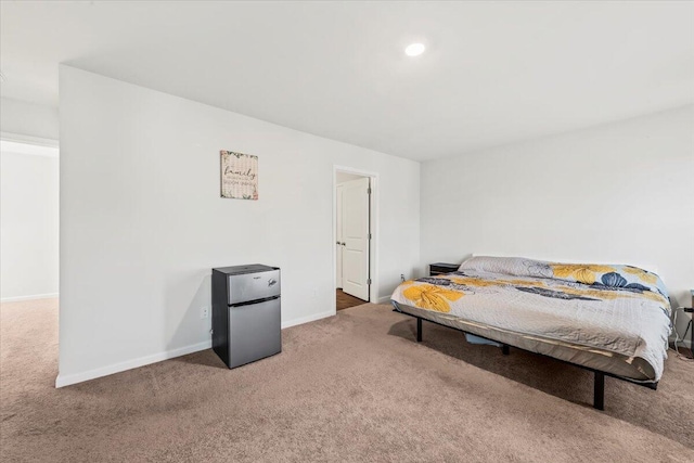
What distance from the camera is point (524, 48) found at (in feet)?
6.37

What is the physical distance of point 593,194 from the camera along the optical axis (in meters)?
3.45

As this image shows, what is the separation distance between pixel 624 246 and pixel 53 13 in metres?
5.42

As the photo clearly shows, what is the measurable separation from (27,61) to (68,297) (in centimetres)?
184

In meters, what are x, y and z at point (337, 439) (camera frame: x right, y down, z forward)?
(-0.06, 1.24, 1.67)

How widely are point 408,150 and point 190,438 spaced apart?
424cm

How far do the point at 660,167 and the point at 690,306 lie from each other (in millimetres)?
1492

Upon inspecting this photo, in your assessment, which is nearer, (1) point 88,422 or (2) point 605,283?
(1) point 88,422

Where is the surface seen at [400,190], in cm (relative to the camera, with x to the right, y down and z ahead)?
(95, -73, 495)

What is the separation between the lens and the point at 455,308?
2.60 meters

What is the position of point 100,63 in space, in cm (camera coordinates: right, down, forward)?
(-191, -130, 215)

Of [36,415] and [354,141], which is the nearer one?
[36,415]

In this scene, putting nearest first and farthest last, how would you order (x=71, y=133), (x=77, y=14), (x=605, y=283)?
1. (x=77, y=14)
2. (x=71, y=133)
3. (x=605, y=283)

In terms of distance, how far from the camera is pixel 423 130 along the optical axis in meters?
3.60

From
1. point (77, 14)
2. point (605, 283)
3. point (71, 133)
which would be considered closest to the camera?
point (77, 14)

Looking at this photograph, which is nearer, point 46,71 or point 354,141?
point 46,71

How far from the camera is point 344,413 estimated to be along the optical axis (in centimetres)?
190

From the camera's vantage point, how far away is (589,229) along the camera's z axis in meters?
3.48

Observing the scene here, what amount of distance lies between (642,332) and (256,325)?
286 centimetres

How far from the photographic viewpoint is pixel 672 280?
9.80 feet

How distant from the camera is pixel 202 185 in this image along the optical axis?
2.84 metres

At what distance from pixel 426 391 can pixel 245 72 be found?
2.91 m

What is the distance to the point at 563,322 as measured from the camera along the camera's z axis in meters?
2.04
